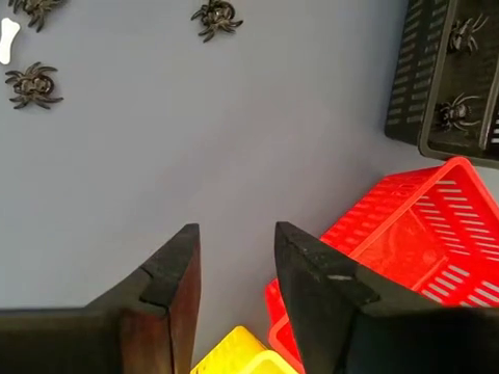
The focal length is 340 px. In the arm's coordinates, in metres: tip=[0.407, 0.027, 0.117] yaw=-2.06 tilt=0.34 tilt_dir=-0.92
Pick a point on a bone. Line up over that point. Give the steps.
Bone: at (4, 38)
Where the gripper would land: (193, 205)
Offset right in the image ≈ -0.111 m
Offset up in the image ≈ 0.100 m
Image right, in the arm's axes = (cos(yaw), sin(yaw)) = (cos(-2.06), sin(-2.06)) = (-0.470, -0.883)
Image up, in the arm's axes = (-sin(yaw), cos(yaw)) = (0.883, -0.470)
Move = offset right * image right + offset up * image up = -0.111 * (-0.470, -0.883) + 0.100 * (0.883, -0.470) = (0.140, 0.051) m
Target = tip + move = (0.407, 0.027) + (0.140, 0.051) = (0.547, 0.078) m
Length of the move = sqrt(0.140^2 + 0.051^2) = 0.149 m
Lined up already (within 0.02 m)? 0.149 >= 0.02, so no
